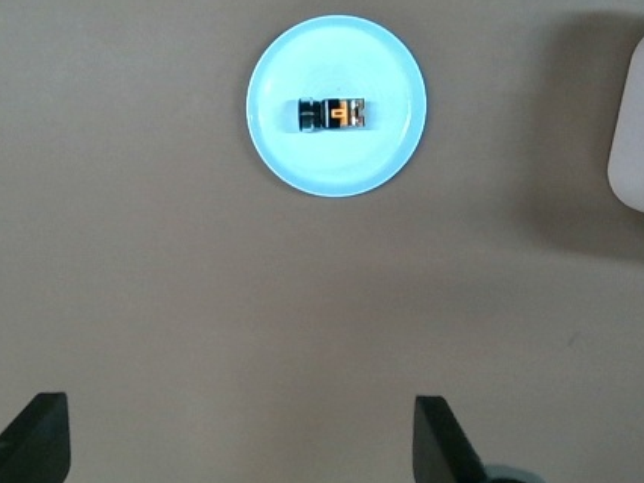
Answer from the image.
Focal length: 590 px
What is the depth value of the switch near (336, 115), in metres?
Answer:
Estimated at 0.582m.
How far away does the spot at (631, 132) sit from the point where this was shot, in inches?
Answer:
Around 23.2in.
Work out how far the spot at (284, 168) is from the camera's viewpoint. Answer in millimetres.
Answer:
The depth is 618mm.
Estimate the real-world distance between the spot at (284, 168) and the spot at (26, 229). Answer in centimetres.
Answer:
Roughly 29.5cm in a straight line.
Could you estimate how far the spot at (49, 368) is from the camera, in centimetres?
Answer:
The camera is 66.3cm from the spot at (49, 368).
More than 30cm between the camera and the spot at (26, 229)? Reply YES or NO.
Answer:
YES.
